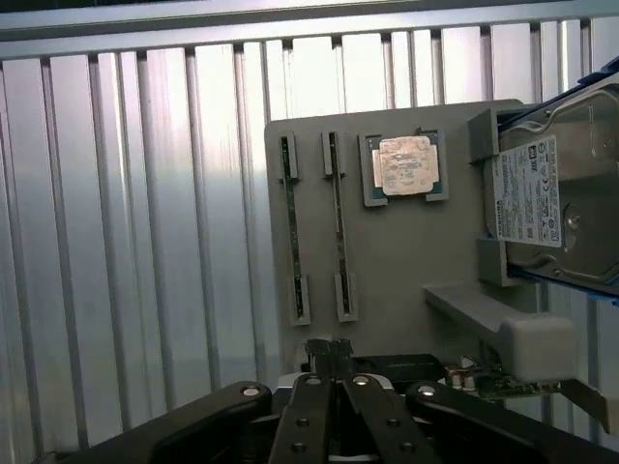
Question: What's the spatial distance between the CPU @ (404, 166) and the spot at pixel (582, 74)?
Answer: 6.7 inches

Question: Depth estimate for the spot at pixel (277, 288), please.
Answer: 12.3 inches

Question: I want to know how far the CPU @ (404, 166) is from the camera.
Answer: 11.2 inches

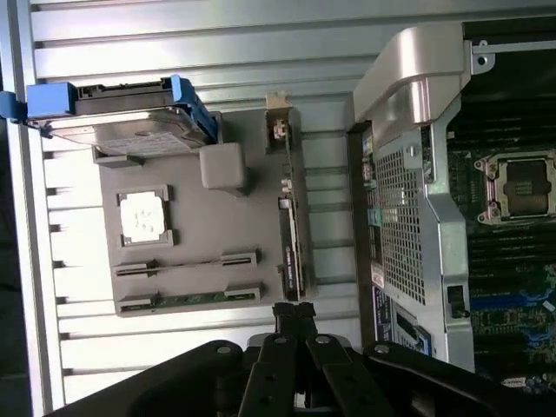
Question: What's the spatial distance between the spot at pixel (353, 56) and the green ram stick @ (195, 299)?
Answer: 12.1 inches

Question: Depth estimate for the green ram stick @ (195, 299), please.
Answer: 13.7 inches

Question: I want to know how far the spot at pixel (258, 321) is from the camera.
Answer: 14.6 inches

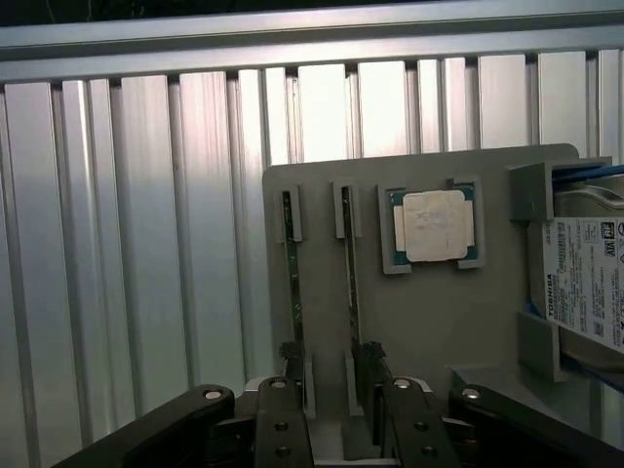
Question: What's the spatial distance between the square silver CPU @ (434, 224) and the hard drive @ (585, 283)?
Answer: 3.3 inches

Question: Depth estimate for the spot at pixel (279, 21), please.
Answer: 9.8 inches

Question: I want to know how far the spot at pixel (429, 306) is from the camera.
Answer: 9.9 inches

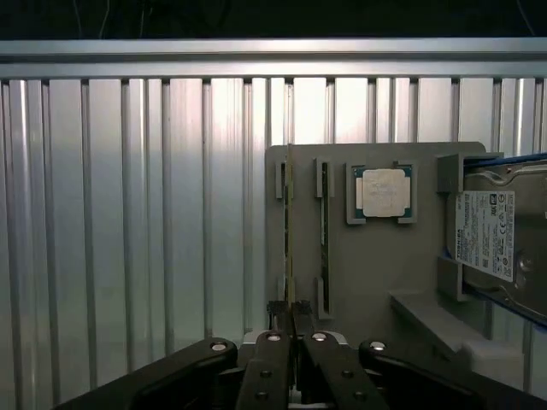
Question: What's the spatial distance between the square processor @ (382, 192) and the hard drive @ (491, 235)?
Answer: 3.6 inches

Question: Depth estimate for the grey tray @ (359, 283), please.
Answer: 12.5 inches

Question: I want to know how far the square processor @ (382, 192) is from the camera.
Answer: 11.9 inches

